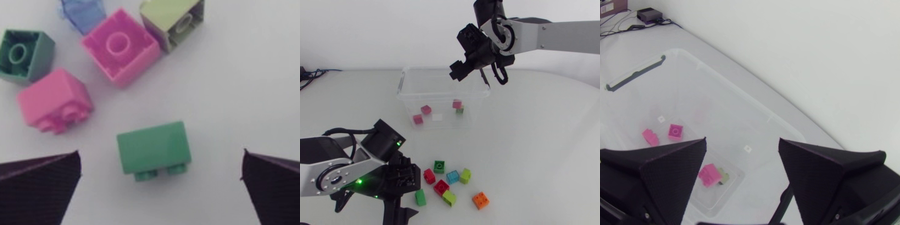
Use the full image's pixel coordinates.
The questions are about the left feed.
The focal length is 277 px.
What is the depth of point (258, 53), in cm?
15.9
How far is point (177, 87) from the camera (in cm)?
15.9
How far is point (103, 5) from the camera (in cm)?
17.0
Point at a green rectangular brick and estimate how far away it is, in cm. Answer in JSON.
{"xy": [152, 152], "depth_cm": 12.1}
